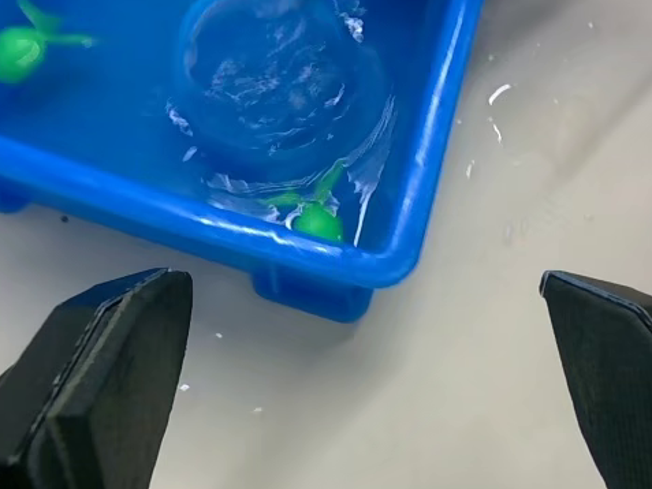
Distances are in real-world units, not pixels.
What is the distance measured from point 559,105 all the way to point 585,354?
219 millimetres

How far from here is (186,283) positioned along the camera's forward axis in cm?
10.0

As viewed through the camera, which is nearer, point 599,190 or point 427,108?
point 427,108

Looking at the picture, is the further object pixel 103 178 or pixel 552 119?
pixel 552 119

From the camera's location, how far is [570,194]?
25.4 cm

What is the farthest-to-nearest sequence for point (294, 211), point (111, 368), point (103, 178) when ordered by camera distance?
point (294, 211) > point (103, 178) > point (111, 368)

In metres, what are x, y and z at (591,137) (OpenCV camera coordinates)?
(0.134, -0.054, 0.264)

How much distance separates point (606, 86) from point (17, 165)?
0.270 m

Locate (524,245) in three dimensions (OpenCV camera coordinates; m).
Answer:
(0.092, 0.000, 0.243)

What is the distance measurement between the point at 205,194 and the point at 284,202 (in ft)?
0.101

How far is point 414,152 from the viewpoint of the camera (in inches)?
6.17

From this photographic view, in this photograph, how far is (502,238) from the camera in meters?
0.243

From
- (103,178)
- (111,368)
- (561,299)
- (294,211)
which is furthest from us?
(294,211)

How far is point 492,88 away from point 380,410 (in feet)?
0.549

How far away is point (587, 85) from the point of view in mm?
273

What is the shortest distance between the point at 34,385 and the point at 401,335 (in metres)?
0.173

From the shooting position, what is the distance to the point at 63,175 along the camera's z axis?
0.490 feet

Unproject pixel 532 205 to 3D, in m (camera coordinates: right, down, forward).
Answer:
(0.098, -0.018, 0.251)

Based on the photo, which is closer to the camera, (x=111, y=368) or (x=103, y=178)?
(x=111, y=368)

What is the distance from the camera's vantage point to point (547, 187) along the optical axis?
25.4 cm

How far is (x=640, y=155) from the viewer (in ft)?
0.863

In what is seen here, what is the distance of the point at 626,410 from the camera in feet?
0.234
